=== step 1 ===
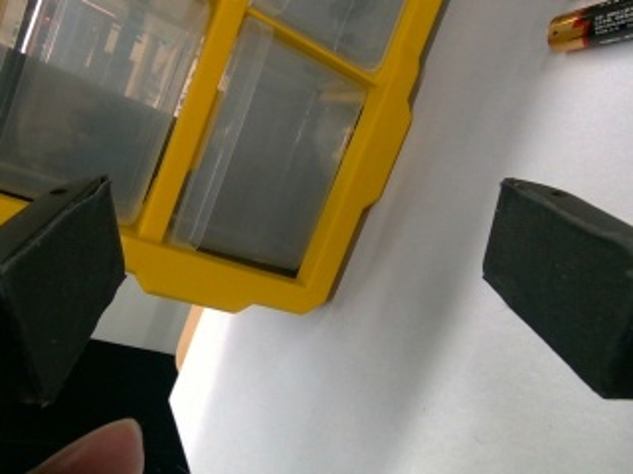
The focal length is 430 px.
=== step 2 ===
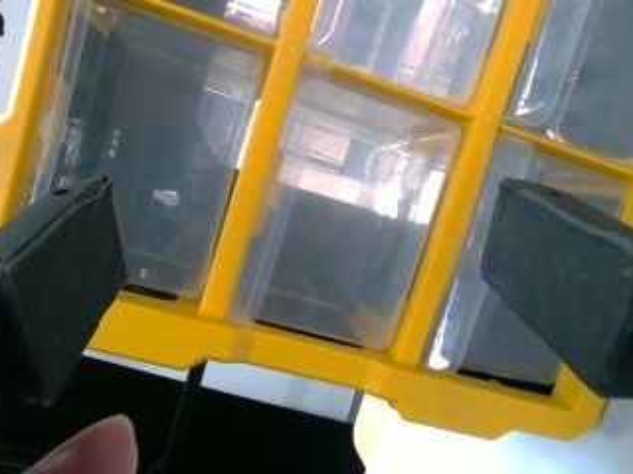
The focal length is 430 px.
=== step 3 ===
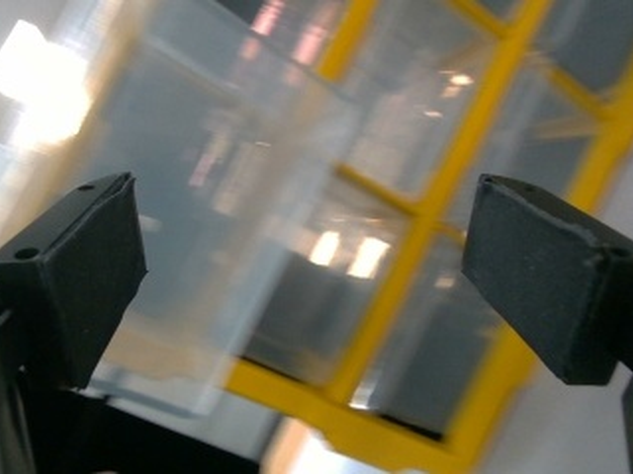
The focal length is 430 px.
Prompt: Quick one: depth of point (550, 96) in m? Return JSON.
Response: {"value_m": 0.286}

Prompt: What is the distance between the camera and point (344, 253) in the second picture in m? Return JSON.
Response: {"value_m": 0.199}

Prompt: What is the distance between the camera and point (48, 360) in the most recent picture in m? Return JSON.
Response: {"value_m": 0.071}

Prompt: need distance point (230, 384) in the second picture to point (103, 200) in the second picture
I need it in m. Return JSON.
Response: {"value_m": 1.247}

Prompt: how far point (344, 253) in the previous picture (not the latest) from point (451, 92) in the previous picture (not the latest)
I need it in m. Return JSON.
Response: {"value_m": 0.088}

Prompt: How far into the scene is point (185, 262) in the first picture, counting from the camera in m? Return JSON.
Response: {"value_m": 0.207}

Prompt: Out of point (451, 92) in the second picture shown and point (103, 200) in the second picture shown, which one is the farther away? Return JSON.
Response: {"value": "point (451, 92) in the second picture shown"}

